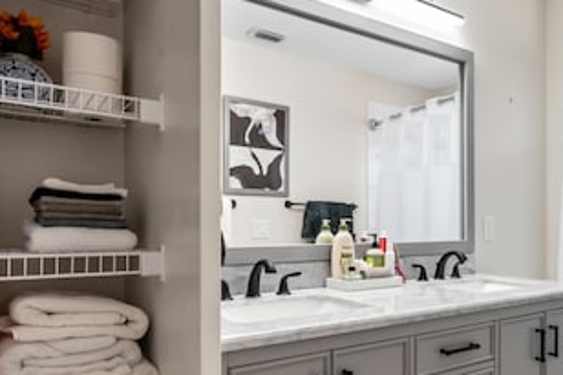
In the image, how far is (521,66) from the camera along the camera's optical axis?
99.1 inches

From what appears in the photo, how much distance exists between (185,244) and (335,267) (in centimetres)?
91

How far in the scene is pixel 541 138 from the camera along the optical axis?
2599 millimetres

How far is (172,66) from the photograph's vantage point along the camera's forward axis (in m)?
1.10

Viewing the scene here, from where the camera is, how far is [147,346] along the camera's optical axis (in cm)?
125

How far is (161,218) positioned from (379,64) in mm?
1268

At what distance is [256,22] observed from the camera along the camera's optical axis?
5.85 feet

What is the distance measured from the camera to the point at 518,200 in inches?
97.1

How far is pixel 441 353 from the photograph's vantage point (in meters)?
1.36

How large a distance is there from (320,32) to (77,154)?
97 cm

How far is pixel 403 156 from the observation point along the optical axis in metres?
2.10

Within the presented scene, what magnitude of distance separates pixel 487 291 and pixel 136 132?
122 centimetres

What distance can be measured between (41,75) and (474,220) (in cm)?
180

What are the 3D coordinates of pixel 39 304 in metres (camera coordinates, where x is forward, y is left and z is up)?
(1.05, 0.46, -0.23)

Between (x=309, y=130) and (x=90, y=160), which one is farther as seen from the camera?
(x=309, y=130)

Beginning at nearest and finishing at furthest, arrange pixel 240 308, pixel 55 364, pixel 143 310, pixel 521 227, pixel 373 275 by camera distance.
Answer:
pixel 55 364 → pixel 143 310 → pixel 240 308 → pixel 373 275 → pixel 521 227

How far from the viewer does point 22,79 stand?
1095 mm

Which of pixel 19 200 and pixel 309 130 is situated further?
pixel 309 130

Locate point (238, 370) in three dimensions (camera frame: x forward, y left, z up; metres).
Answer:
(1.06, 0.08, -0.38)

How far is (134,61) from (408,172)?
1.21 metres

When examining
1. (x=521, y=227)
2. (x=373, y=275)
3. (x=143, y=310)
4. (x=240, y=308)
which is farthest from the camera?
(x=521, y=227)

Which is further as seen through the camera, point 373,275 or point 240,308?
point 373,275

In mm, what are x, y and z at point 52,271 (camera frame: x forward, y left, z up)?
(1278, 529, -203)
